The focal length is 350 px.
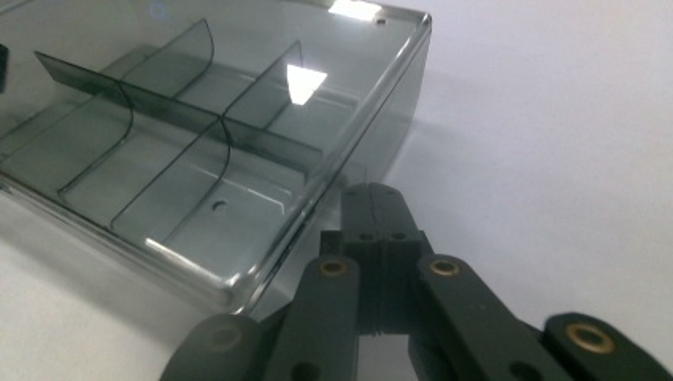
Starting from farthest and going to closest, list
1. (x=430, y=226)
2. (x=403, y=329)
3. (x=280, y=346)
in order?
1. (x=430, y=226)
2. (x=403, y=329)
3. (x=280, y=346)

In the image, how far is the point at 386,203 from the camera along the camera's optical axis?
8.8cm

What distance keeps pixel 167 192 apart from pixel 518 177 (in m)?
0.143

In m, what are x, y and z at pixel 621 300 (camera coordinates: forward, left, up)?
(0.108, -0.090, -0.035)

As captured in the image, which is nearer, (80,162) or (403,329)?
(403,329)

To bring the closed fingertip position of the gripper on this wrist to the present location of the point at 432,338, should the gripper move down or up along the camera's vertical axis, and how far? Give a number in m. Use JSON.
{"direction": "down", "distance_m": 0.020}

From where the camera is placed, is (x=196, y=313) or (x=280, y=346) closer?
(x=280, y=346)

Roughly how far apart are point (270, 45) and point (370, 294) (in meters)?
0.177

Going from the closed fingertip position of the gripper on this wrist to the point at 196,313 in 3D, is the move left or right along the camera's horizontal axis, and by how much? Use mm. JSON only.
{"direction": "left", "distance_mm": 48}

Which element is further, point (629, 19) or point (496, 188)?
point (629, 19)

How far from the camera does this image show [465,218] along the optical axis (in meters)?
0.129

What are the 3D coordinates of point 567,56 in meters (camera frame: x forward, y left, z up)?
(0.186, -0.126, 0.073)

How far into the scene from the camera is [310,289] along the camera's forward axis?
0.201 ft

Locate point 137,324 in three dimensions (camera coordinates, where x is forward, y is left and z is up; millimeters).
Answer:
(111, 65, -44)

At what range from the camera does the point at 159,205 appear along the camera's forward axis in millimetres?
136

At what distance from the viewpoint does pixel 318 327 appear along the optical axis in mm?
52

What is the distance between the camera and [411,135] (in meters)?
0.156

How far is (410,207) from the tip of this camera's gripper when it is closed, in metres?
0.029

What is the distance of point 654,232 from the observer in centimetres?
12.1

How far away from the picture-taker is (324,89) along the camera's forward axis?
0.185 m

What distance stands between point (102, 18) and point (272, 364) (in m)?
0.224

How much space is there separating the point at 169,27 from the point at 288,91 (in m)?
0.093

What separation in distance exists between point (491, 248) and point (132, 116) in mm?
179

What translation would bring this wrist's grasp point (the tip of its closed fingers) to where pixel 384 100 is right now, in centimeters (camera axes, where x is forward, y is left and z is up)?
(-1.3, -0.5, 3.2)

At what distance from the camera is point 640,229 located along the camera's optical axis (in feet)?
0.402

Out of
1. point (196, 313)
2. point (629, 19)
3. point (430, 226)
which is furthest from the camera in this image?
point (629, 19)
